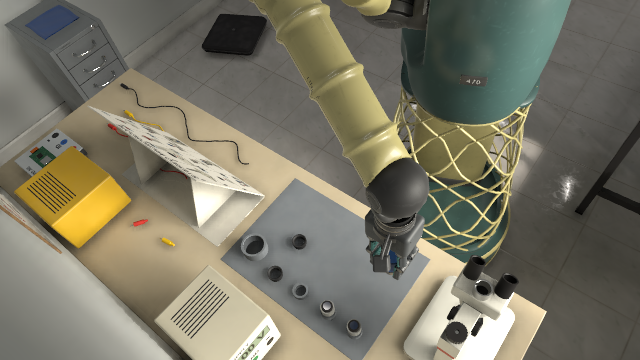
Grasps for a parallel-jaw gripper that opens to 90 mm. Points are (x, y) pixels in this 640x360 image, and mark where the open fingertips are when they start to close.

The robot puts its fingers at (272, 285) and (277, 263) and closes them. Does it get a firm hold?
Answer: Yes

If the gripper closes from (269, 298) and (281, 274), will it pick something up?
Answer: No

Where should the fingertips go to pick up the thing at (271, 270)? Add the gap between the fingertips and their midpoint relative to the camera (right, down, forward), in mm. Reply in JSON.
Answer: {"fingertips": [[264, 280], [287, 269]], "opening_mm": 62, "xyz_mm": [-110, 238, 1135]}

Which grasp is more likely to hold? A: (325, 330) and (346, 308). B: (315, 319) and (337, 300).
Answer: B

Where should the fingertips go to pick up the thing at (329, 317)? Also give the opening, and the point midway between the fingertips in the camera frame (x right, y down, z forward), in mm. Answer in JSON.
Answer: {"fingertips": [[317, 315], [339, 308]], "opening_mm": 52, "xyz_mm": [20, 308, 1054]}

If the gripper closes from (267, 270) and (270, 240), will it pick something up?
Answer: No

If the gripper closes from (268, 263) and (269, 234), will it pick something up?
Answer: No

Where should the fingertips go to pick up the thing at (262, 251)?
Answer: [[240, 257], [269, 241]]

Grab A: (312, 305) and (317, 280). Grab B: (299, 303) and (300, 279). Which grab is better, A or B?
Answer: B

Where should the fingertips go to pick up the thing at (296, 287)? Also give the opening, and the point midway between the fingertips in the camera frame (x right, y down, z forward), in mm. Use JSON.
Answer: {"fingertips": [[288, 296], [312, 286]], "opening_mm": 65, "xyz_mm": [-47, 272, 1105]}

